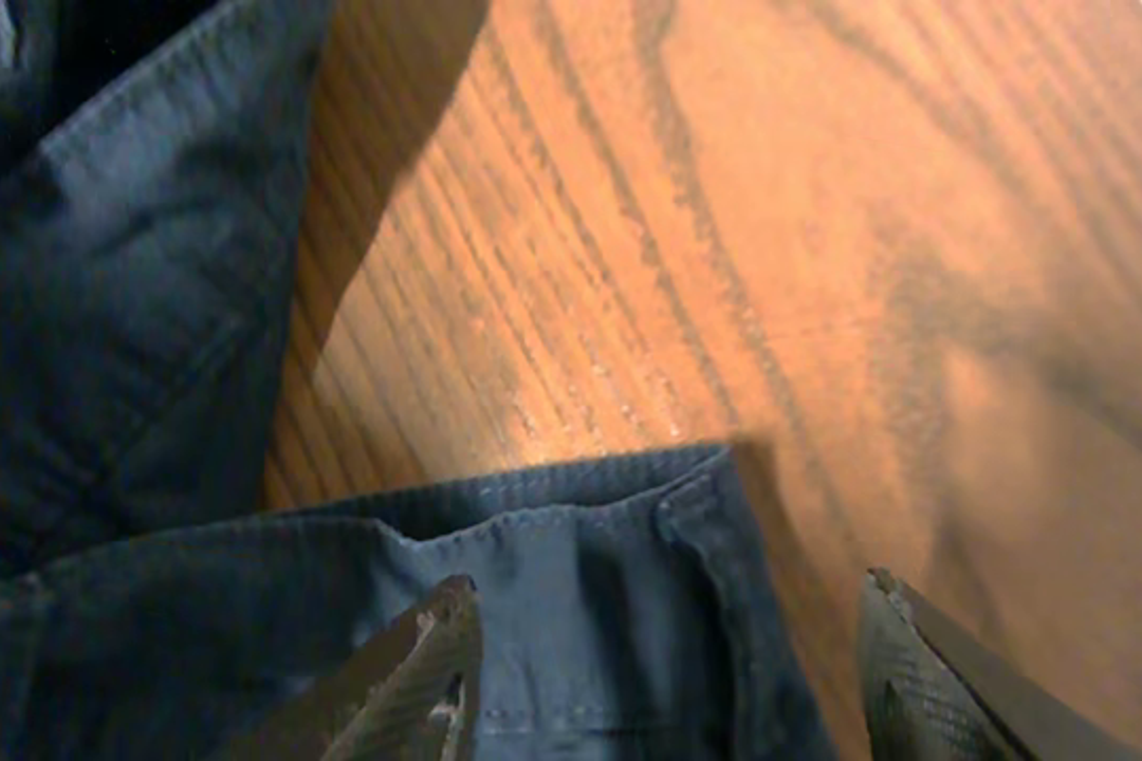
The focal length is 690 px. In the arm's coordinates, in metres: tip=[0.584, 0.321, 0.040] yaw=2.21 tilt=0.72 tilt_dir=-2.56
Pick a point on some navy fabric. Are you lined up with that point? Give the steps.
Navy fabric: pixel (185, 603)
Where the gripper would land if lowered straight down: (654, 614)
Error right in the image ≈ -0.091 m
Error up in the image ≈ 0.002 m
Image right, in the arm's axes = (cos(yaw), sin(yaw)) = (cos(2.21), sin(2.21)) = (-0.597, 0.803)
Image up, in the arm's axes = (-sin(yaw), cos(yaw)) = (-0.803, -0.597)
Move = error right × image right + error up × image up = -0.091 × (-0.597, 0.803) + 0.002 × (-0.803, -0.597) = (0.053, -0.074) m
Target = tip + move = (0.584, 0.321) + (0.053, -0.074) = (0.637, 0.247) m
Length of the move = √(0.053² + (-0.074)²) = 0.091 m
Lined up (within 0.02 m)? 0.091 ≥ 0.02, so no
